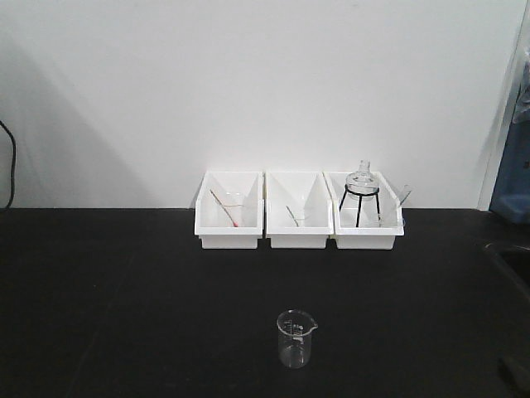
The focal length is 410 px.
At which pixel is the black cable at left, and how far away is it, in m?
(13, 155), 1.076 m
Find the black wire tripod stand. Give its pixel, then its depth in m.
(374, 193), 1.050 m
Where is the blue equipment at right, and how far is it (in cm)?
(511, 201), 108.4 cm
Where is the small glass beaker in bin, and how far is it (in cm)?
(231, 200), 111.7 cm
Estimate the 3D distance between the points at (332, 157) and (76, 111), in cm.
67.4
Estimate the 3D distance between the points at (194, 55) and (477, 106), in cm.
72.5
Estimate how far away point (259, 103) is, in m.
1.034
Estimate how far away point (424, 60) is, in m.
0.999
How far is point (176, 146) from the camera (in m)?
1.074
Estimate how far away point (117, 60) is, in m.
0.999
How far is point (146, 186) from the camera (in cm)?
111.9
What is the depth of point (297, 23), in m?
0.959
